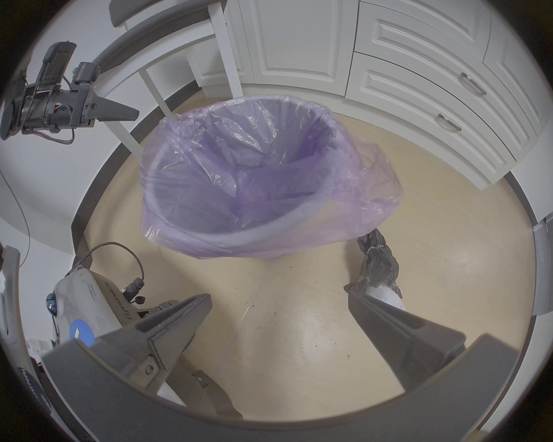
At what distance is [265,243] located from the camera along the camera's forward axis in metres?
0.118

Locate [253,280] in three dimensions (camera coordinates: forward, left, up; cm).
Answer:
(31.6, 5.0, -13.1)

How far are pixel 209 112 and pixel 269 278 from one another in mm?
334

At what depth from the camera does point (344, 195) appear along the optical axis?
0.368 ft

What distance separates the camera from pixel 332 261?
12.52 inches

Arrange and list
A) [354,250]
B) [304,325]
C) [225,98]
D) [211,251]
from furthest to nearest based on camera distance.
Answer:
[225,98] → [354,250] → [304,325] → [211,251]

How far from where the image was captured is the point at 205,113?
0.619ft

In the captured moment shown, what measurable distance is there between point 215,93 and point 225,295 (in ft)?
3.256

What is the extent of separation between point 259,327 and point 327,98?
2.600 ft

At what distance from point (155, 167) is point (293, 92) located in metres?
0.657

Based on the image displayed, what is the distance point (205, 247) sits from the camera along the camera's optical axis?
0.372ft

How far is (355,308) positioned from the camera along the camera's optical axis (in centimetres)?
8.0

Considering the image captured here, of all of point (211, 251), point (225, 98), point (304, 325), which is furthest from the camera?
point (225, 98)

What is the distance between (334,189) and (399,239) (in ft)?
1.133

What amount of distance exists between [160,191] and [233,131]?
150 millimetres

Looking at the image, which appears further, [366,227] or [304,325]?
[304,325]

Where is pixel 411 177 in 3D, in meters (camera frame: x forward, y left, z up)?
(0.378, -0.445, 0.144)

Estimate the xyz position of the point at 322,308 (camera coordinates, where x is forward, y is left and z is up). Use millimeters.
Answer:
(281, -97, -183)

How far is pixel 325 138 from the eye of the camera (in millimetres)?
140

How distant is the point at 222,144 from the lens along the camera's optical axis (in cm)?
22.6

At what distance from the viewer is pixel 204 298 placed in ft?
0.272

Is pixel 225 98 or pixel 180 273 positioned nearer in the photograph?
pixel 180 273
